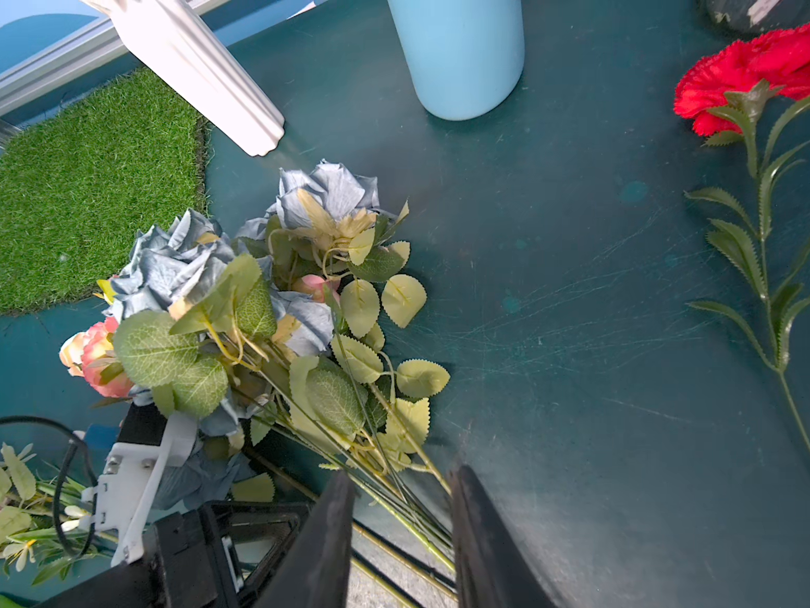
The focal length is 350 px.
**Question:** If x increases rightward in the image, is the image x of the blue vase @ (463, 37) minus the image x of the red carnation @ (796, 57) positive or negative?
**Answer:** Negative.

**Question:** If you had to point to where the red carnation @ (796, 57) isn't, would you point left or right of centre?
**Answer:** Left.

